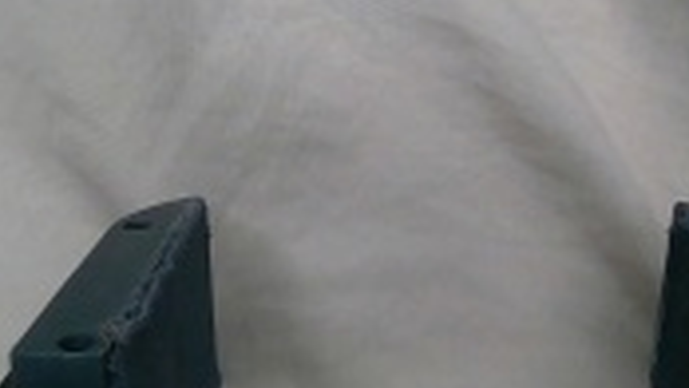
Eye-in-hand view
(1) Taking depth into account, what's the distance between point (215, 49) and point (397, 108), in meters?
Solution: 0.032 m.
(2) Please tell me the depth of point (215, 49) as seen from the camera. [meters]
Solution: 0.142 m.
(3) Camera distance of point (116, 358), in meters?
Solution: 0.072 m.
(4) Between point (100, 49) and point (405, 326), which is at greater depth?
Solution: Point (100, 49).
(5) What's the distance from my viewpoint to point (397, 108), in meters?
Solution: 0.133 m.
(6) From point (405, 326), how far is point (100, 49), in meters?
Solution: 0.074 m.
